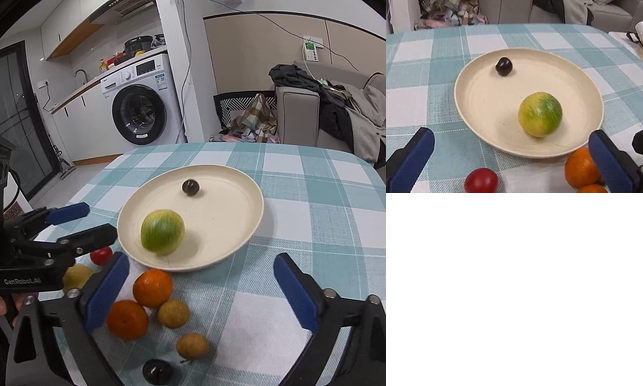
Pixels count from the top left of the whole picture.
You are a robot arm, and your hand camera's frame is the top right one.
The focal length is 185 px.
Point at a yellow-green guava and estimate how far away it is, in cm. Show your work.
Position in the image: (540, 114)
Edges: (530, 94), (550, 134)
Size in the image = √((550 − 530)² + (134 − 94)²) = 45 px
Physical size ≈ 4.7 cm
Distance = focal length × physical size ÷ size in the image = 185 × 4.7 ÷ 45 = 19.3 cm
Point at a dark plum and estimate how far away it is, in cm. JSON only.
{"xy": [504, 67], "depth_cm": 27.2}
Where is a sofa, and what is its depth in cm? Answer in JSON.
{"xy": [611, 16], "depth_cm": 115.3}
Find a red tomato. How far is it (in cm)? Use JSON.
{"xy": [481, 183], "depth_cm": 13.4}
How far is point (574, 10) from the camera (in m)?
0.98
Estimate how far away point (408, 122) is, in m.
0.20
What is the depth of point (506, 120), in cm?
21.8
